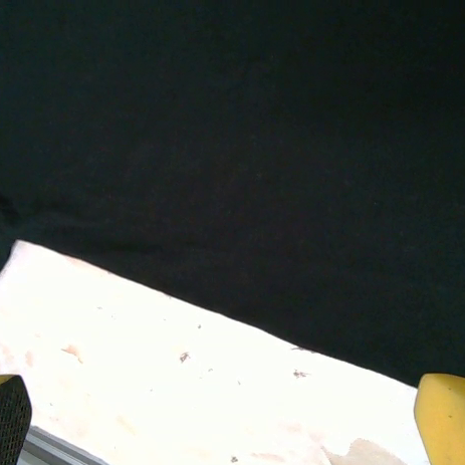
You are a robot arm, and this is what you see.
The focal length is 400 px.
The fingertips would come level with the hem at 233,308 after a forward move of 108 mm.
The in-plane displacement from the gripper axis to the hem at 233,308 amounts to 7 mm to the right and 51 mm down.
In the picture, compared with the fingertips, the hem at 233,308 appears higher.
